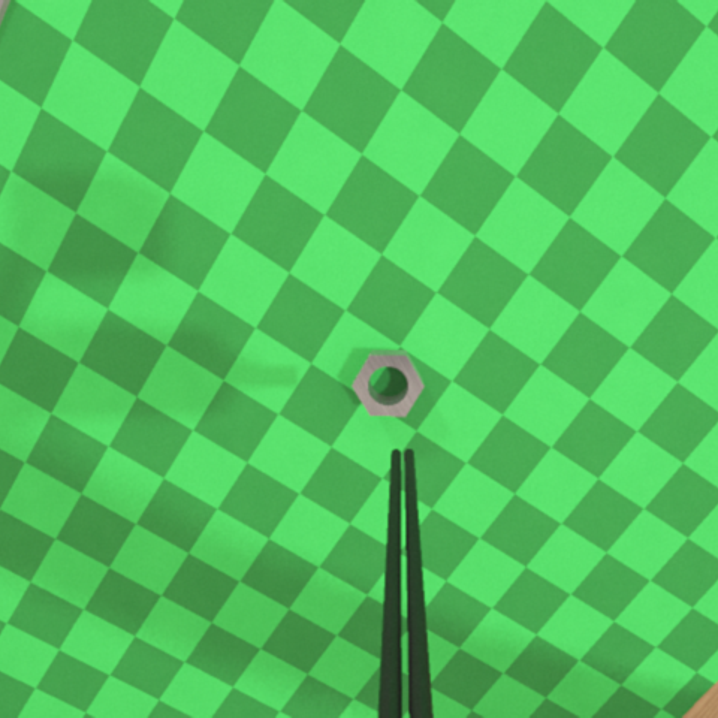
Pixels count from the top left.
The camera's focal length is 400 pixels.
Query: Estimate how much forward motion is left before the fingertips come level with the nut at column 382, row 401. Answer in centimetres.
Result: 8 cm
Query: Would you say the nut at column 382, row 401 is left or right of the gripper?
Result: left
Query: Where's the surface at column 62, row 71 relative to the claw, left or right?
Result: left
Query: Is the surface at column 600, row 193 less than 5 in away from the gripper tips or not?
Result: no
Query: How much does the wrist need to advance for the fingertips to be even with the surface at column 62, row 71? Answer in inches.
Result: 4 in
